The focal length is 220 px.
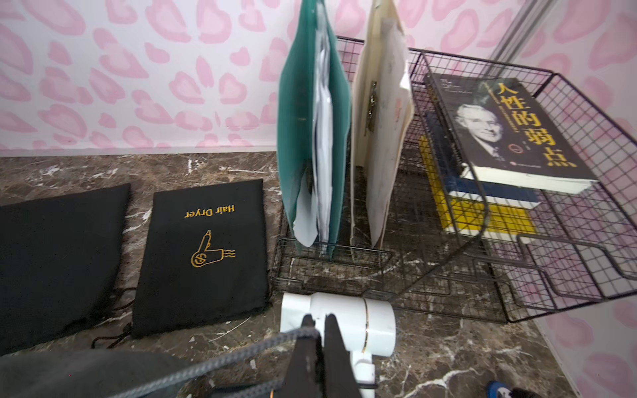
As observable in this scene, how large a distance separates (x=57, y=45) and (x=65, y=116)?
0.486 ft

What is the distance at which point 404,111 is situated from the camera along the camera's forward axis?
17.9cm

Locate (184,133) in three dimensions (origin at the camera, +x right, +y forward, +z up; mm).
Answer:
(-314, 530, 146)

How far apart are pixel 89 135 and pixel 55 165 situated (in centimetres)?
8.5

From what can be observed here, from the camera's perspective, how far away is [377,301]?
324 mm

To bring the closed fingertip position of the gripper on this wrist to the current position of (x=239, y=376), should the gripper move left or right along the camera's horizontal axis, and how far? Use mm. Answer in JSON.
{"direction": "left", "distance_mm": 107}

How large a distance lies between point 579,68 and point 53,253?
90.7 centimetres

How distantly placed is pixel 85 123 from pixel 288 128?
549 millimetres

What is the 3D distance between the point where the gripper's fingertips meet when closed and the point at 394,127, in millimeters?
179

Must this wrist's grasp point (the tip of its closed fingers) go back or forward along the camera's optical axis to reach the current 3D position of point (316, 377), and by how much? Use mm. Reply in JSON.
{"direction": "back", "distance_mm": 30}

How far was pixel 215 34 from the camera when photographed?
0.391m

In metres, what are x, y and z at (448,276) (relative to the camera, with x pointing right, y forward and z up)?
(0.248, 0.417, -0.133)

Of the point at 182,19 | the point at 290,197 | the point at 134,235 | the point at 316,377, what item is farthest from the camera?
the point at 134,235

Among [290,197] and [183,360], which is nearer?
[290,197]

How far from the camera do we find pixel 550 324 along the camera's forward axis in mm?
400

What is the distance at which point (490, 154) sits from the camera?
0.262 m

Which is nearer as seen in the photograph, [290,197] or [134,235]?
[290,197]

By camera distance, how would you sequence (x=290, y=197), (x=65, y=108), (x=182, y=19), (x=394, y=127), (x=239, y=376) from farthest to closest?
1. (x=65, y=108)
2. (x=182, y=19)
3. (x=239, y=376)
4. (x=290, y=197)
5. (x=394, y=127)

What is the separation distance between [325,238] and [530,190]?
0.995 ft

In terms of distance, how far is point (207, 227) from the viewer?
1.372ft

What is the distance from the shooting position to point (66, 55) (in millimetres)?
385

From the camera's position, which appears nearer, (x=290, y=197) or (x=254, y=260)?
(x=290, y=197)

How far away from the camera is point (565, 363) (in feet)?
1.211

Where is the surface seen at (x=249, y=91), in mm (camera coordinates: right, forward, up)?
(-141, 474, 215)

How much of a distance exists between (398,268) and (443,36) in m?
0.429

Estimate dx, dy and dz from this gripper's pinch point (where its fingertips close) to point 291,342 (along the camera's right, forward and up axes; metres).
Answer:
(-0.039, 0.250, -0.155)

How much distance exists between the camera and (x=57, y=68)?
1.302 feet
